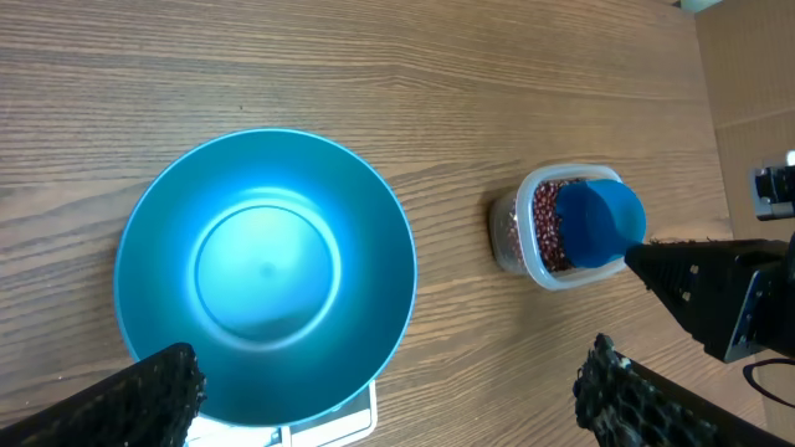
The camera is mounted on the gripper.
Query: State whether the white scale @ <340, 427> appears left or right of the gripper.
Result: left
Query: Using the camera on the wrist, should the hand be nudged up or down to point right at the white scale?
Result: down
Query: The white scale: how far in front of the fingers, along the direction the hand points? Give it in centimetres. Just the number.
Result: 14.6
Query: How far should you strafe to line up with the blue bowl @ <266, 275>? Give it in centimetres.
Result: left 9.6
Query: Find the distance between the blue bowl @ <266, 275> and the camera. Give it in centimetres. Just the number.
Result: 29.2
